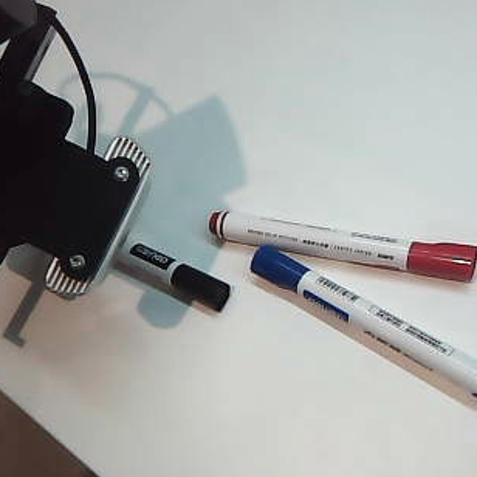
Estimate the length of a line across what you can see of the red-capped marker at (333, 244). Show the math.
Physical span ~ 14.3 cm
Opposite edges: (209, 227), (476, 264)
Span in the image = sqrt((476 - 209)**2 + (264 - 227)**2) = 270 px
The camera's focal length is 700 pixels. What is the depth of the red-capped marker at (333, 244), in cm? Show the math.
Distance from the camera = focal length * physical span / span in the image = 700 * 14.3 / 270 = 37.1 cm
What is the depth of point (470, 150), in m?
0.363
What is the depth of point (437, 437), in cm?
33.4
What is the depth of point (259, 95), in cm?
41.7
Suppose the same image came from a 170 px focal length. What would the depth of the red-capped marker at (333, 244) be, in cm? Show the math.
Distance from the camera = focal length * physical span / span in the image = 170 * 14.3 / 270 = 9.0 cm
